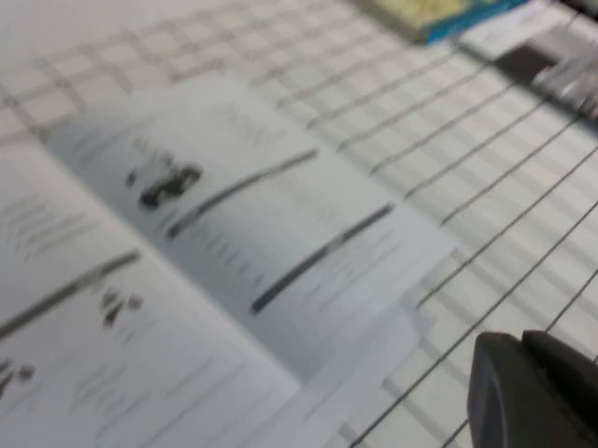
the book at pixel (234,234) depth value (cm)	43.8
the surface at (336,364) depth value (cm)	38.6
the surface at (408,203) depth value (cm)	51.2
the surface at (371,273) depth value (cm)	43.6
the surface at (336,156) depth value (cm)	53.1
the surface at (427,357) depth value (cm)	40.9
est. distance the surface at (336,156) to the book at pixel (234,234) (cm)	14.7
